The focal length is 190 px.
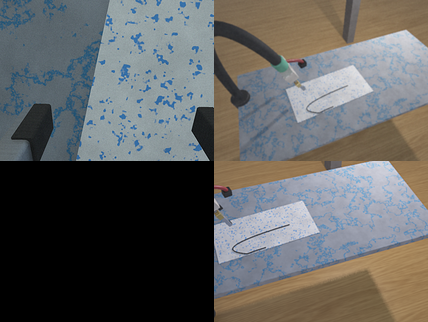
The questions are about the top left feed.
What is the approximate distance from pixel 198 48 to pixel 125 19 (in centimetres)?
6.6

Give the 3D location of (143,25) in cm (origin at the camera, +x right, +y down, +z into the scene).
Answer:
(3.1, -4.7, 15.7)

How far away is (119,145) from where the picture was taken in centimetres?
17.1

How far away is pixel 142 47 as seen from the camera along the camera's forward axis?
15.9 cm

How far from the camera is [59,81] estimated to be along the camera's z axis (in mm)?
174

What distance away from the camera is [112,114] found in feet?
0.55

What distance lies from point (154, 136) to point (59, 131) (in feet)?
0.29

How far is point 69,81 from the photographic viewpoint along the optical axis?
0.566ft

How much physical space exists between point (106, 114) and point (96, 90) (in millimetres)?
23

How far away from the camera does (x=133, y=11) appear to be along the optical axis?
157mm

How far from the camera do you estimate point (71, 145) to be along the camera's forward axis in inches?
7.03

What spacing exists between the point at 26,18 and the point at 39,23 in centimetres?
1.3

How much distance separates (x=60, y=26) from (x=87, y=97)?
0.07m

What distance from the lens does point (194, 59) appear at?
0.15 meters

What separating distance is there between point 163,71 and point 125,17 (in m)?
0.06

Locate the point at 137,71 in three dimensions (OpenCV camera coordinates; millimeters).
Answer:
(26, -8, 162)

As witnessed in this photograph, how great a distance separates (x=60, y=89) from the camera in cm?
17.4

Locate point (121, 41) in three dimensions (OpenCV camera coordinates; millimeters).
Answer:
(12, -33, 161)
